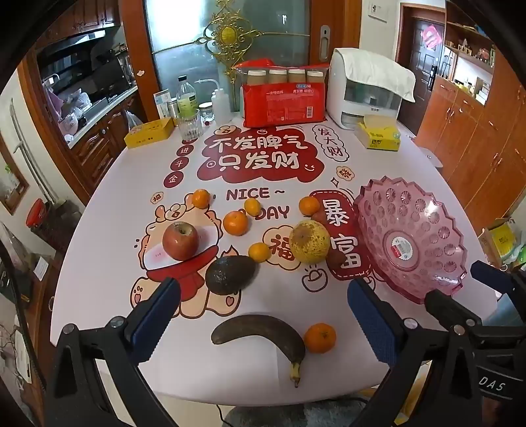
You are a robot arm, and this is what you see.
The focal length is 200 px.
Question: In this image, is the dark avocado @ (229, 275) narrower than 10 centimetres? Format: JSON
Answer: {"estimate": true}

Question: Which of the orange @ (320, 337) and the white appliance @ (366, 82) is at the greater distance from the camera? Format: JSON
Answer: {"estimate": "white appliance"}

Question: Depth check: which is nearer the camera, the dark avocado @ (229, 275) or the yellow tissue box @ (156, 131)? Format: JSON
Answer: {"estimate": "dark avocado"}

